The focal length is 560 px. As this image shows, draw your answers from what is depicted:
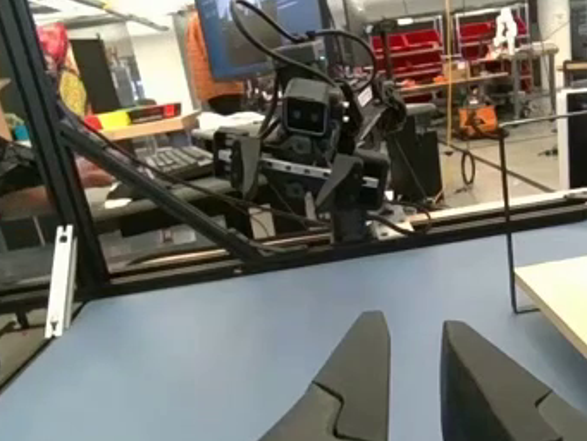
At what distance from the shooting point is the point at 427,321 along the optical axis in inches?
22.13

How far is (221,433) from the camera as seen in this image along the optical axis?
1.446ft

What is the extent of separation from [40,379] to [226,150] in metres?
0.303

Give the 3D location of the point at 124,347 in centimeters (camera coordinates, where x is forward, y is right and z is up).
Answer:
(63.9, -18.4, -14.1)

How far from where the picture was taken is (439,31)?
432.6 cm

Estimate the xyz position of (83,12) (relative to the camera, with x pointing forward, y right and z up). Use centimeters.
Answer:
(425.7, -146.7, 146.4)

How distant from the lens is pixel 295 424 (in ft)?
0.215

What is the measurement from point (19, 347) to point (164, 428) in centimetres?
33.5

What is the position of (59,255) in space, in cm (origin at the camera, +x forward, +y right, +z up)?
(75.7, -29.7, -4.7)

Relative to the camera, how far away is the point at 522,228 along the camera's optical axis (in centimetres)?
76.6

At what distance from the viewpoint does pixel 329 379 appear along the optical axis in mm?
76

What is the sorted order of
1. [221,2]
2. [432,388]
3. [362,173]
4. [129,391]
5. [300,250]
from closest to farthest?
[432,388], [129,391], [362,173], [300,250], [221,2]

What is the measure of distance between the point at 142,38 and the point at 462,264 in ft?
13.474

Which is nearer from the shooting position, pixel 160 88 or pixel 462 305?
pixel 462 305

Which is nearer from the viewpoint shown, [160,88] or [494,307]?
[494,307]

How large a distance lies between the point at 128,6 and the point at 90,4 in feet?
0.848

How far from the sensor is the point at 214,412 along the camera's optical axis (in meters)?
0.472

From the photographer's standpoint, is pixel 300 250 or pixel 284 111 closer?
pixel 284 111

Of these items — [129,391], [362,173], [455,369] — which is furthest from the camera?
[362,173]

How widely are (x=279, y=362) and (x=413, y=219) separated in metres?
0.368

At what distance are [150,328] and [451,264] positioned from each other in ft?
1.259

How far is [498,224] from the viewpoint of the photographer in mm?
777

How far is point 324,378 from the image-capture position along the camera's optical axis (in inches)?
3.05
